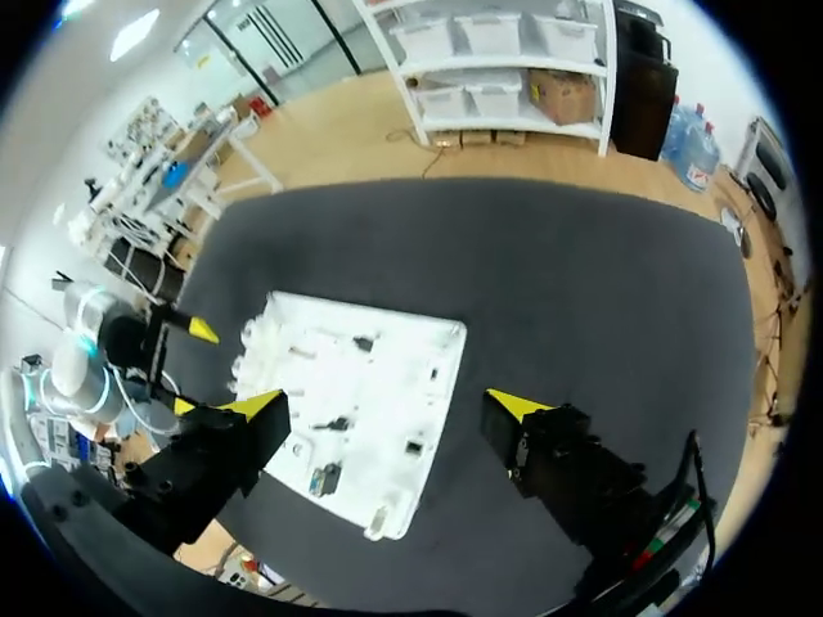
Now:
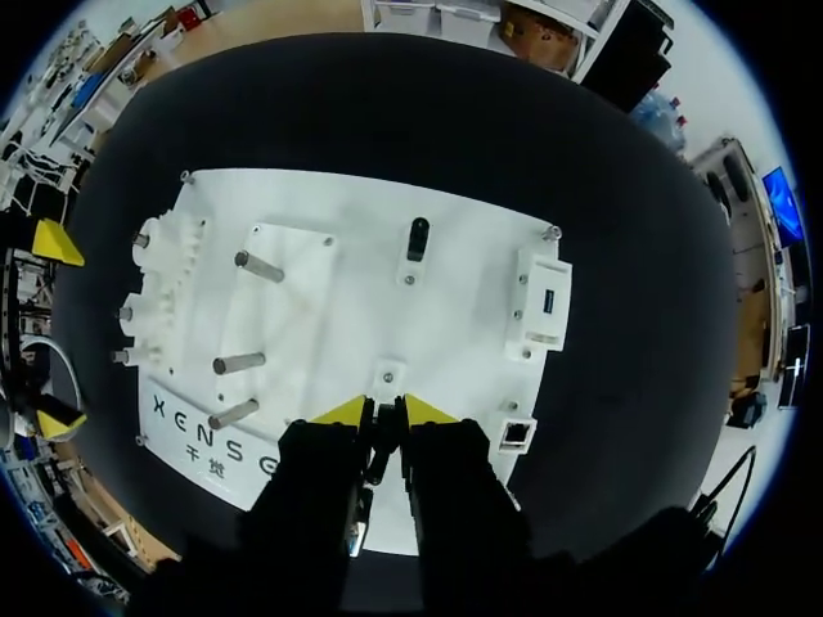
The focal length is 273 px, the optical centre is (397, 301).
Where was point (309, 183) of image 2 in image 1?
[332, 309]
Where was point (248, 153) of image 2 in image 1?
[305, 286]
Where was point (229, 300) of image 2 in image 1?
[294, 366]
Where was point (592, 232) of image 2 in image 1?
[498, 323]
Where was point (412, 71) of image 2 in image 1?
[392, 221]
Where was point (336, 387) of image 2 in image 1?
[336, 410]
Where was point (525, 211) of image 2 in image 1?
[444, 318]
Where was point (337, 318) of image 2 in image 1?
[340, 378]
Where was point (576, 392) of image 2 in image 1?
[475, 433]
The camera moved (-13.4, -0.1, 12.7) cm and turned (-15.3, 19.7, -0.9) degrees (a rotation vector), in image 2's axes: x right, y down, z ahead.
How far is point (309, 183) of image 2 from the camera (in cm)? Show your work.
Match in image 1: (332, 309)
Lens distortion: too large to triangulate
Depth by eye ≈ 15.6 cm
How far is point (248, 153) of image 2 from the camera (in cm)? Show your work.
Match in image 1: (305, 286)
Lens distortion: too large to triangulate
Depth by eye ≈ 16.8 cm
